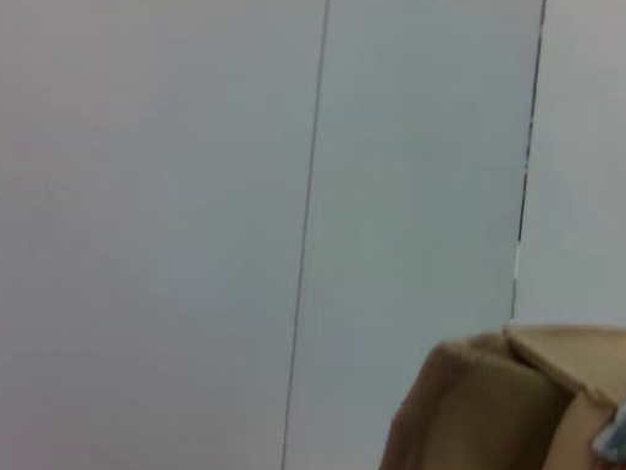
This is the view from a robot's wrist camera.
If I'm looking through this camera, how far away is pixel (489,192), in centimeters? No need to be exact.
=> 84
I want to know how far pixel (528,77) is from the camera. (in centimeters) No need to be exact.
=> 89
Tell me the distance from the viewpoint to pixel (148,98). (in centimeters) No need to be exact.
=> 45
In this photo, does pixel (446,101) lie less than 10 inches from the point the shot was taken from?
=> no
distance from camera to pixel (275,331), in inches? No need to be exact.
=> 22
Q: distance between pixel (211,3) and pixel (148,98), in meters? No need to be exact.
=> 0.08
